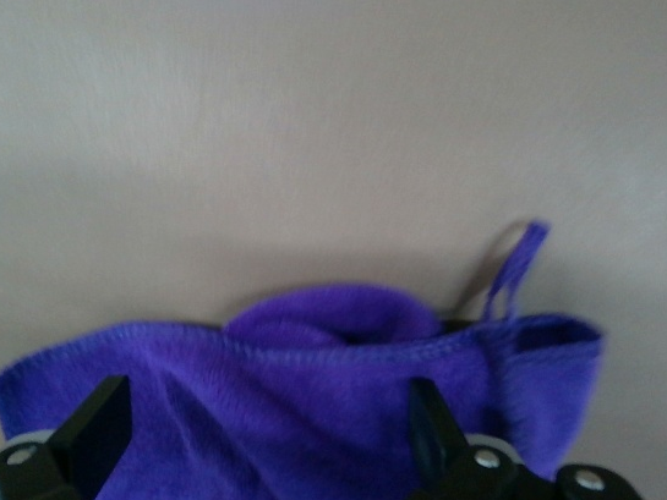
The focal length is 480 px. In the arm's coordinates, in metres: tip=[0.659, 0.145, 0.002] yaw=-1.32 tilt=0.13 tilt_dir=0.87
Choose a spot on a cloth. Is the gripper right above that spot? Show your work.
Cloth: at (279, 408)
Going straight down, the gripper lands at: (274, 388)
Error right in the picture ≈ 0.004 m
Error up in the picture ≈ -0.001 m
Picture right, in the arm's axes = (cos(yaw), sin(yaw)) = (cos(-1.32), sin(-1.32)) = (0.248, -0.969)
Picture up, in the arm's axes = (-sin(yaw), cos(yaw)) = (0.969, 0.248)
Move = error right × picture right + error up × picture up = 0.004 × (0.248, -0.969) + (-0.001) × (0.969, 0.248) = (0.000, -0.004) m
Target = tip + move = (0.659, 0.145) + (0.000, -0.004) = (0.659, 0.141) m
Length of the move = √(0.000² + (-0.004)²) = 0.004 m
Lined up (within 0.02 m)? 0.004 < 0.02, so yes
